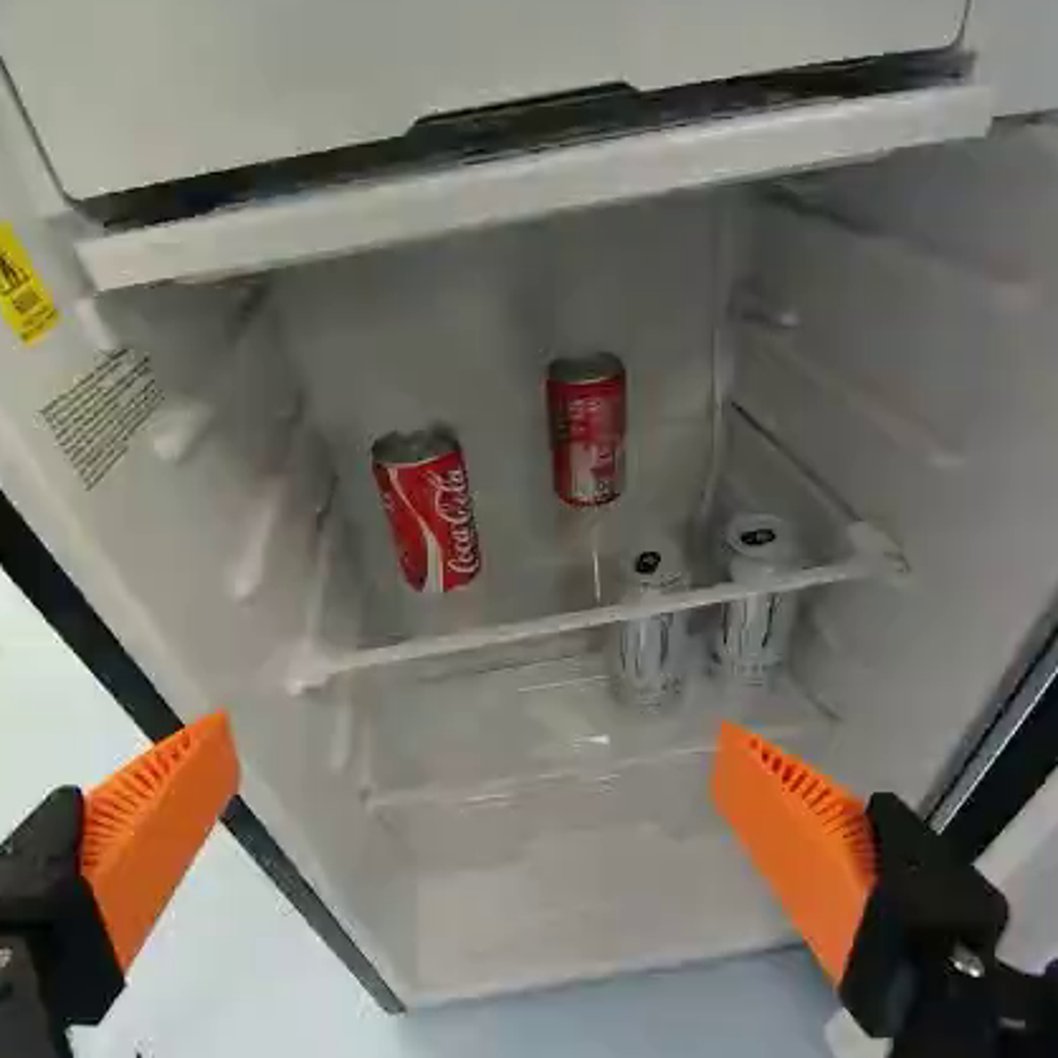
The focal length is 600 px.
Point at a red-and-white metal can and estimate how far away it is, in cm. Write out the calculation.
Position in the image: (426, 512)
Endpoints: (413, 430), (440, 590)
Apparent size = √((440 - 413)² + (590 - 430)²) = 162 px
Physical size ≈ 11.0 cm
Distance from the camera = focal length · physical size / apparent size = 600 · 11.0 / 162 = 40.7 cm
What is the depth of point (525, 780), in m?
0.502
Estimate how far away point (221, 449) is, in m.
0.334
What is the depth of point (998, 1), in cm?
20.4
